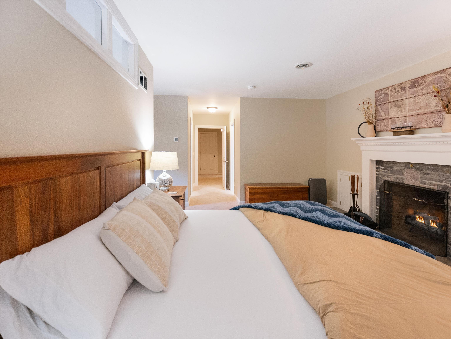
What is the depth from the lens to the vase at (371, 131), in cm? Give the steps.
Edges: (371, 124), (371, 137)
Actual span across the line of sight ≈ 22.2 cm
Span in the image = 137 - 124 = 13 px
Focal length ≈ 210 px
Distance = focal length * actual span / span in the image = 210 * 22.2 / 13 = 358.6 cm
